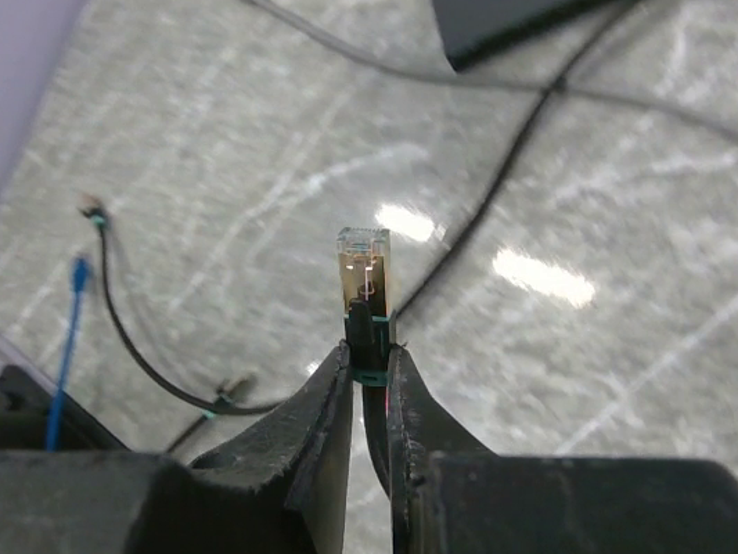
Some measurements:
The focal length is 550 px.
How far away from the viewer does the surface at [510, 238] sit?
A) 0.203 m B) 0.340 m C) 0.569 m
B
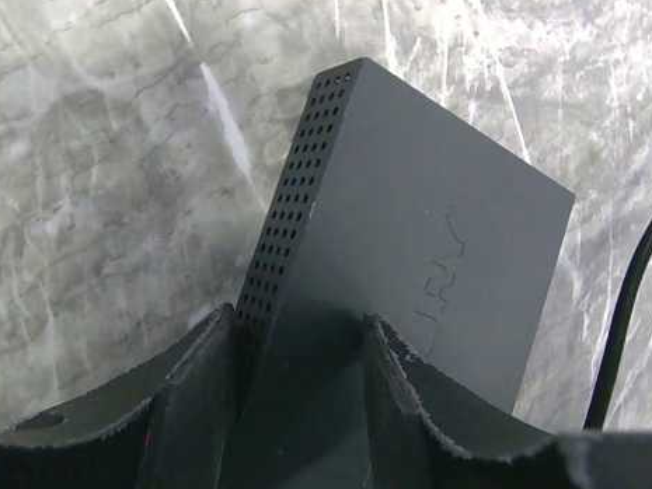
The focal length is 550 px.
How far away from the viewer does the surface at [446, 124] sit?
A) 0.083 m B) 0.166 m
B
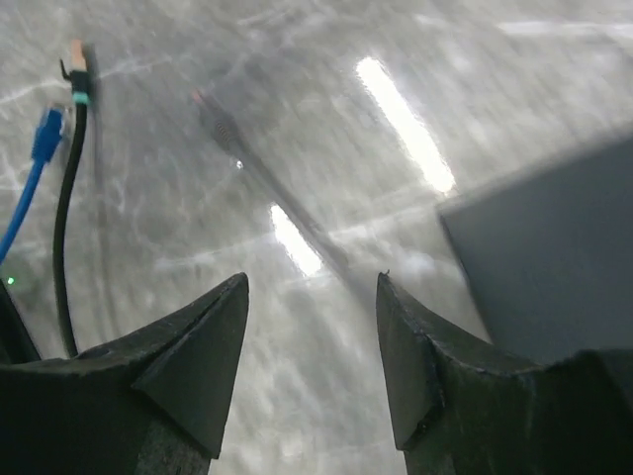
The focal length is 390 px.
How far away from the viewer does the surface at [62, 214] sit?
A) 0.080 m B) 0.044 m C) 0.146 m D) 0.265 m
D
